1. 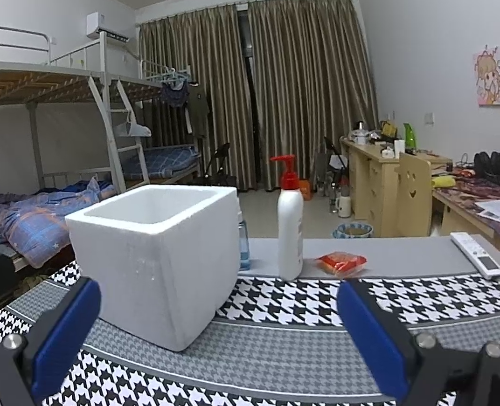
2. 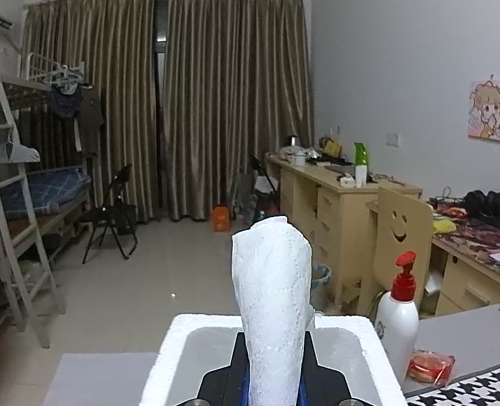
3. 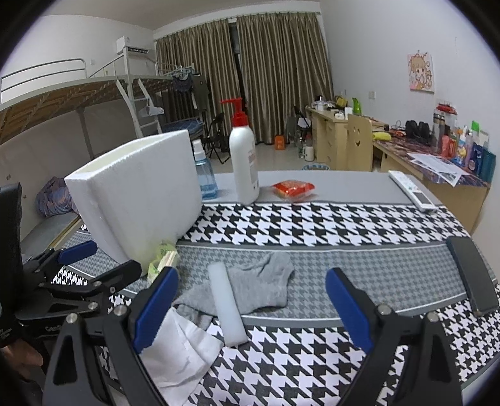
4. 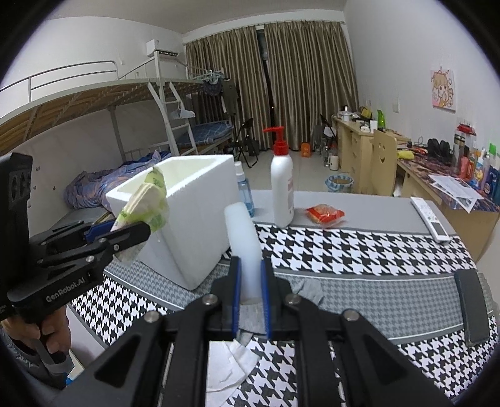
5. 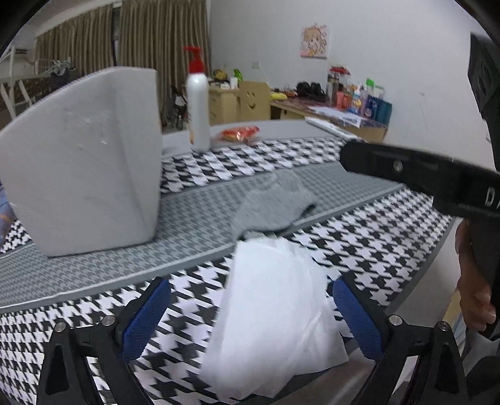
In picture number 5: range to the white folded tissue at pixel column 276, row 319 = 0.1 m
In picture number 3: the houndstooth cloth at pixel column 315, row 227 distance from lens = 0.3 m
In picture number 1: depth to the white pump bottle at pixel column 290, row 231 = 0.4 m
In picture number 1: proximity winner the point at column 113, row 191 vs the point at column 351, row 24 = the point at column 113, row 191
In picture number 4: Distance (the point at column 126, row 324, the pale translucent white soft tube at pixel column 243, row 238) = 0.3 m
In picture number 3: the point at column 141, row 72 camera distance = 2.7 m
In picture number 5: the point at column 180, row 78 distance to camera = 3.0 m
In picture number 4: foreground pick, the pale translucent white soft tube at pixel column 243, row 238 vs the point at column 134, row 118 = the pale translucent white soft tube at pixel column 243, row 238
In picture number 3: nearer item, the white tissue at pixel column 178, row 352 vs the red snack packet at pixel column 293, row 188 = the white tissue
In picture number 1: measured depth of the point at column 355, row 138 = 2.8 m
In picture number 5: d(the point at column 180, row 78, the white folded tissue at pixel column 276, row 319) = 3.9 m
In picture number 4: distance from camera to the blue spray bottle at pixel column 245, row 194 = 0.4 m
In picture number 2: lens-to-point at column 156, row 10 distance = 3.3 m
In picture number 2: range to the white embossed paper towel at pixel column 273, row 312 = 0.1 m
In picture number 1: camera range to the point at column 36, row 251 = 1.1 m
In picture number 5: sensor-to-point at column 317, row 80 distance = 1.3 m
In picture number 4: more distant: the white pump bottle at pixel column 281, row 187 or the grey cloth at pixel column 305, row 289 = the white pump bottle
